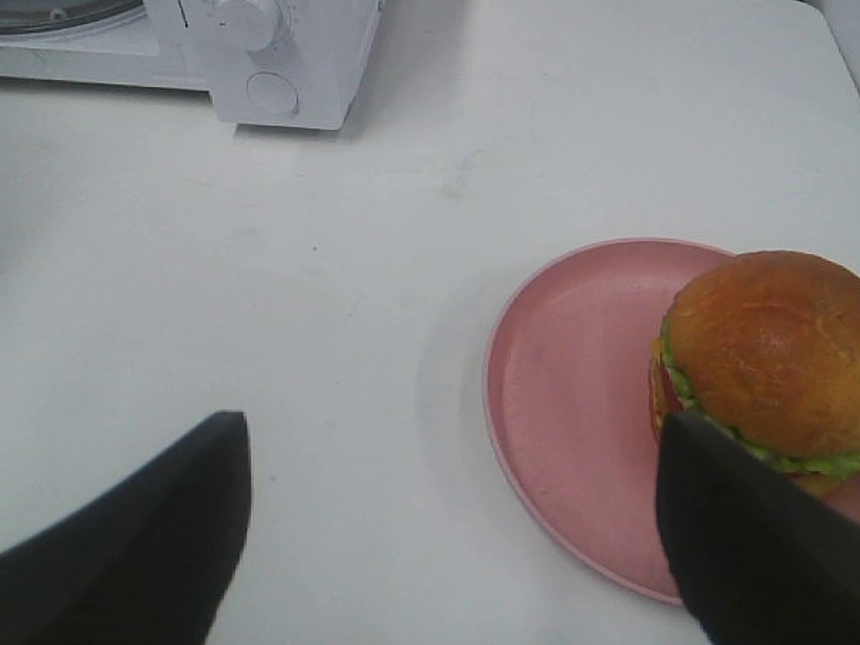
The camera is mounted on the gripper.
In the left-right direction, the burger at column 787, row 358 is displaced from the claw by thirteen centimetres to the right.
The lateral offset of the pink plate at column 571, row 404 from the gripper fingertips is seven centimetres to the right.
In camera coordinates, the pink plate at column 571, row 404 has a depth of thirty-nine centimetres.
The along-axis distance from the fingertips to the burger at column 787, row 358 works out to fifteen centimetres.
